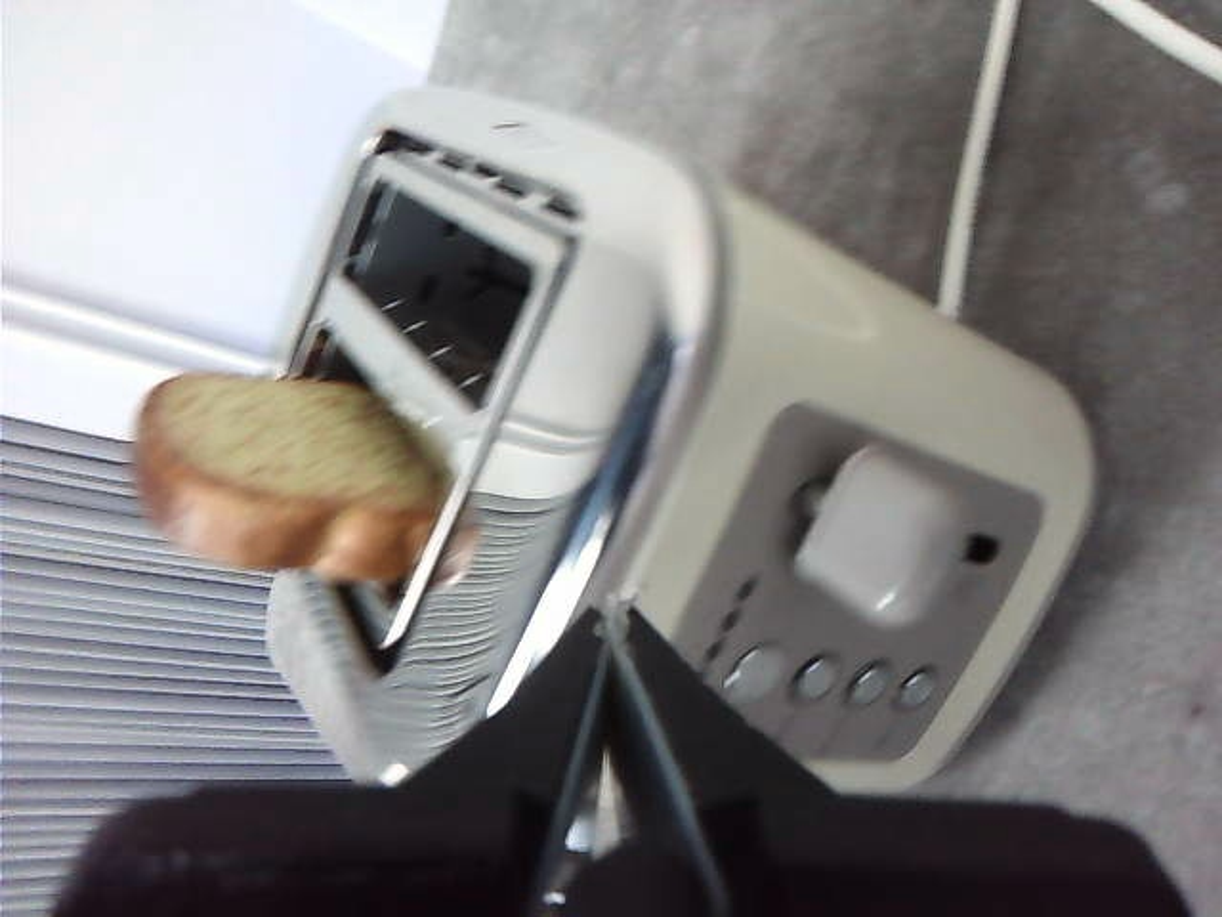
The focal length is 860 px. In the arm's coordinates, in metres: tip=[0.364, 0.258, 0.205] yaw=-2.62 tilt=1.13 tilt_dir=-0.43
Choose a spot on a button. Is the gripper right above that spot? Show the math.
Button: at (879, 537)
Spot straight below the gripper: (1137, 743)
Gap right in the picture: about 0.015 m (measured in the arm's xy plane; from this camera angle, the point appears left of the landing spot)
Gap up in the picture: about 0.022 m
Picture right, in the arm's axes = (cos(yaw), sin(yaw)) = (cos(-2.62), sin(-2.62)) = (-0.867, -0.498)
Picture up, in the arm's axes = (-sin(yaw), cos(yaw)) = (0.498, -0.867)
Move = gap right * picture right + gap up * picture up = 0.015 * (-0.867, -0.498) + 0.022 * (0.498, -0.867) = (-0.002, -0.027) m
Goal = tip + move = (0.364, 0.258) + (-0.002, -0.027) = (0.362, 0.231) m
Distance to move = sqrt((-0.002)^2 + (-0.027)^2) = 0.027 m
Lined up (within 0.02 m)? 0.027 >= 0.02, so no
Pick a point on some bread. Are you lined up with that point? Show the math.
Bread: at (289, 470)
Spot straight below the gripper: (1137, 743)
Gap right in the picture: about -0.109 m
Gap up in the picture: about 0.058 m
Picture right, in the arm's axes = (cos(yaw), sin(yaw)) = (cos(-2.62), sin(-2.62)) = (-0.867, -0.498)
Picture up, in the arm's axes = (-sin(yaw), cos(yaw)) = (0.498, -0.867)
Move = gap right * picture right + gap up * picture up = -0.109 * (-0.867, -0.498) + 0.058 * (0.498, -0.867) = (0.123, 0.004) m
Goal = tip + move = (0.364, 0.258) + (0.123, 0.004) = (0.487, 0.262) m
Distance to move = sqrt(0.123^2 + 0.004^2) = 0.123 m
Lined up (within 0.02 m)? 0.123 >= 0.02, so no
